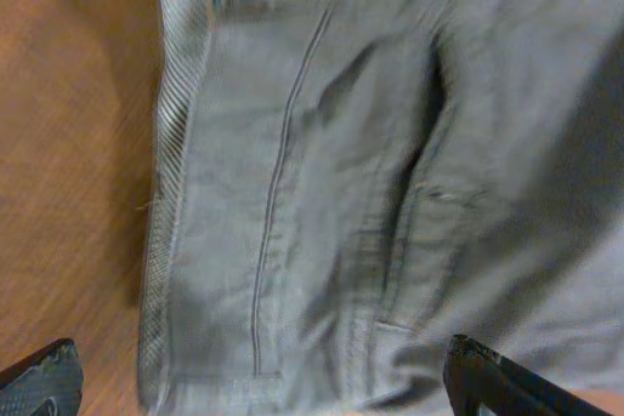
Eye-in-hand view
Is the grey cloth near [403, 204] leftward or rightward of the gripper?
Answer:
right
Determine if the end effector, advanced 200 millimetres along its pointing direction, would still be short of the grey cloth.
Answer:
no
